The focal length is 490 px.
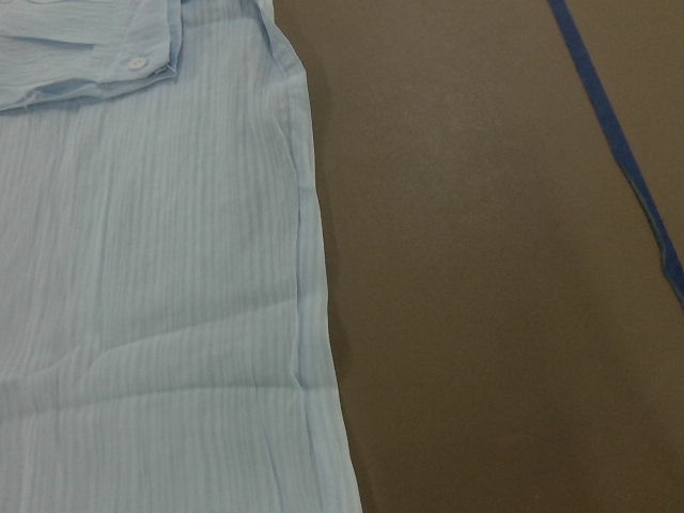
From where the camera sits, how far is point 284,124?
295 millimetres

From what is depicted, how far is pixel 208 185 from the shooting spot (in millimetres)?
289

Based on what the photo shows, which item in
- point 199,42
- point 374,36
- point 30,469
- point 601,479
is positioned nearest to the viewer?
point 601,479

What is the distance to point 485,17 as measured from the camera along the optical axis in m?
0.308

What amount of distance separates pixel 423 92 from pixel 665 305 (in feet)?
0.556

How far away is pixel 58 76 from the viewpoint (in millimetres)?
336

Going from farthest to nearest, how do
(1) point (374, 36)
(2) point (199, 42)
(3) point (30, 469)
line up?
(2) point (199, 42) → (1) point (374, 36) → (3) point (30, 469)

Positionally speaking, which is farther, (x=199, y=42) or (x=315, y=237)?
(x=199, y=42)

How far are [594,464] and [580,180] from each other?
0.450ft

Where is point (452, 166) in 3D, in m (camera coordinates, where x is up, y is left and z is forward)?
(0.049, -0.060, 0.271)

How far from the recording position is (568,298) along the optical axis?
234 millimetres

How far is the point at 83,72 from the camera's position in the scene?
33.6 cm

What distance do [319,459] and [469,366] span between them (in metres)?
0.080

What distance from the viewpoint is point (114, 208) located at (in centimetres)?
29.3

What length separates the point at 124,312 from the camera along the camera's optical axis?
0.265m

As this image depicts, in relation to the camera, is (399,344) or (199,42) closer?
(399,344)

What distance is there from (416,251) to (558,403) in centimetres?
9.5

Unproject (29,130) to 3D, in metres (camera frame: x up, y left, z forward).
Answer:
(0.083, 0.210, 0.329)

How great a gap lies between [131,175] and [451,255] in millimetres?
196

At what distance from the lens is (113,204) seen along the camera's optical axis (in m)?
0.294

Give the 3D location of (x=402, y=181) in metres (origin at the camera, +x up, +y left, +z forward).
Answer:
(0.041, -0.032, 0.272)

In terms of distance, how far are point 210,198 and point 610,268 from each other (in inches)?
8.44
